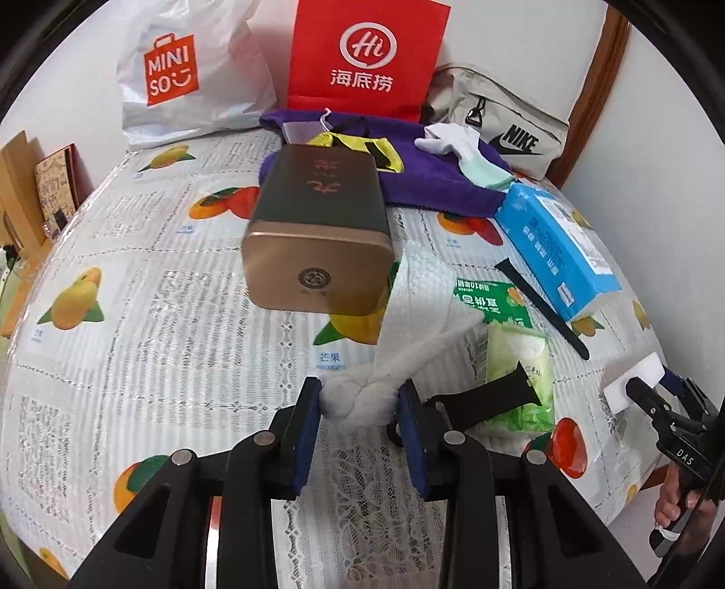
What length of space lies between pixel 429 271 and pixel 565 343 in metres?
0.187

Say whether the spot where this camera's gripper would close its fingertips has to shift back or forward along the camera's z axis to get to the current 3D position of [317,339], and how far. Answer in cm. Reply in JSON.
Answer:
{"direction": "forward", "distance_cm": 3.7}

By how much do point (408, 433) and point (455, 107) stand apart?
53.2 cm

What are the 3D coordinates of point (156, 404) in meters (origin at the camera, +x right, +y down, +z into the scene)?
(-0.115, 0.051, 0.122)

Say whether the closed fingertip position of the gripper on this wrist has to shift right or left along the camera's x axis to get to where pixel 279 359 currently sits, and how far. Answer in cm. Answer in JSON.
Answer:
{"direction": "left", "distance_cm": 4.5}

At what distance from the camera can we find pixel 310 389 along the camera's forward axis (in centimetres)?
10.4

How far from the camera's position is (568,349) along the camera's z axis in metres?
0.205

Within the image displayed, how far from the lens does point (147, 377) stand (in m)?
0.129

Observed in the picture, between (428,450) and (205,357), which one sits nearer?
(428,450)

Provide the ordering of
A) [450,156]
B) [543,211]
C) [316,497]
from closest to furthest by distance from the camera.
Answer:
[316,497] → [543,211] → [450,156]

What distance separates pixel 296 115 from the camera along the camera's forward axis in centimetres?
31.1

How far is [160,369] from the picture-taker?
13.3 centimetres

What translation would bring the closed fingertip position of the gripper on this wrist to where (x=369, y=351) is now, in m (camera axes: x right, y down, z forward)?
(0.007, -0.012, 0.039)

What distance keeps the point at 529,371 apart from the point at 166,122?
505 mm

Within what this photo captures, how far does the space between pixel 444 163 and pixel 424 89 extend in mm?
151

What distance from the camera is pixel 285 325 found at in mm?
168

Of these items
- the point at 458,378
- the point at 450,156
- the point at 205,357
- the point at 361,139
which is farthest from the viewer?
the point at 450,156

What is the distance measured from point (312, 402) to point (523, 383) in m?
0.125

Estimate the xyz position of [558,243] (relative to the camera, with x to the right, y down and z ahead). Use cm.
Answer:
(19.5, -6.9, 21.2)

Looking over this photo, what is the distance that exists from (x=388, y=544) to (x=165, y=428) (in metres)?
0.133

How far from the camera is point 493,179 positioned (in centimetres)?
31.8

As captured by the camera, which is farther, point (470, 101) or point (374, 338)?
point (470, 101)

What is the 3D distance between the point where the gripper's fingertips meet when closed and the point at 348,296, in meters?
0.058

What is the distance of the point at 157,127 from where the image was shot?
0.260 m

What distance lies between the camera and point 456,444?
70mm

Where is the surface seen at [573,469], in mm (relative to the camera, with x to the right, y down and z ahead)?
(166, 118, 140)
